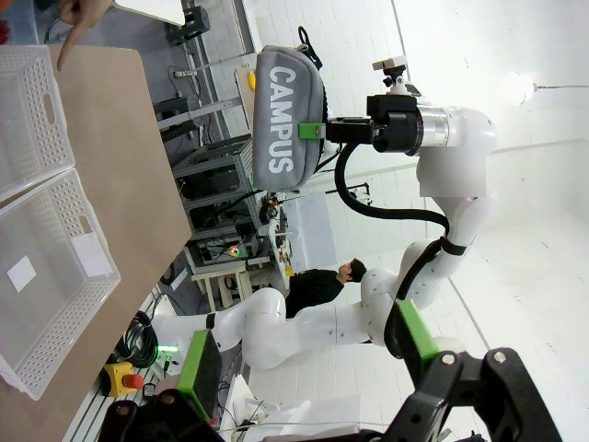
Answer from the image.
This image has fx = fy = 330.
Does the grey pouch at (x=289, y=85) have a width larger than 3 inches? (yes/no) Yes
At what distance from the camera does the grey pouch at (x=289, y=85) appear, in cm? Approximately 46.3 centimeters
